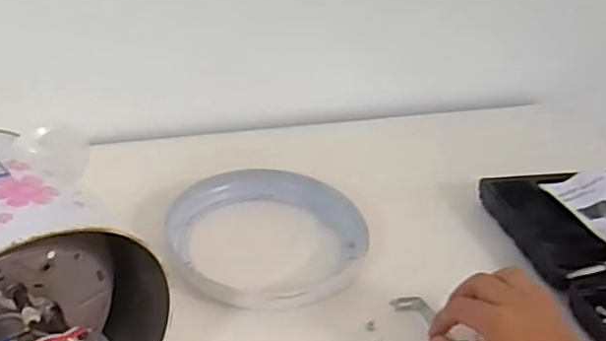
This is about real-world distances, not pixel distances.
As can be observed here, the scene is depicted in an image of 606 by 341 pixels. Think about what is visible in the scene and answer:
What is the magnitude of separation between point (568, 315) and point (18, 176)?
496mm

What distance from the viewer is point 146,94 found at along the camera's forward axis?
4.015ft

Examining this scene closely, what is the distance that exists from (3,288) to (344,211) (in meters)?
0.392

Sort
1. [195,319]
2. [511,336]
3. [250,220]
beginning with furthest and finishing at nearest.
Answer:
[250,220] > [195,319] > [511,336]

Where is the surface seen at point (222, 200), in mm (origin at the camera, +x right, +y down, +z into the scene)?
(-92, 34, 693)

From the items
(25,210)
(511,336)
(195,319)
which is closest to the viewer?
(25,210)

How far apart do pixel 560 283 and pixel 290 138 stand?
40.9cm

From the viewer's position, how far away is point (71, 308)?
42.3 centimetres

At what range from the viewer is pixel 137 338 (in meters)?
0.479

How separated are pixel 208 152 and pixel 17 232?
56.0 centimetres

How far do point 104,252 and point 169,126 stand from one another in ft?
2.584

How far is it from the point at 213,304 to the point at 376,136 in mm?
398

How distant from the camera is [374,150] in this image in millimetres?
837

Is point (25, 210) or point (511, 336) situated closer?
point (25, 210)

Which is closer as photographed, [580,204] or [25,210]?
[25,210]

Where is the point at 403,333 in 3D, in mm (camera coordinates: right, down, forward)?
(86, 143, 568)

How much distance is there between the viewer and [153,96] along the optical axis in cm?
124.1

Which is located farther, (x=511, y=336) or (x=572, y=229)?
(x=572, y=229)

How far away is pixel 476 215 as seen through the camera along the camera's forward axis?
2.334 feet

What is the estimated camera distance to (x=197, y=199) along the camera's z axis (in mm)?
683

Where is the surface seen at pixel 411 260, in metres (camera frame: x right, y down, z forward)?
(0.107, 0.091, 0.654)

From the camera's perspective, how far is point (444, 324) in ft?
1.749

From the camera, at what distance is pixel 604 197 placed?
71.7 cm
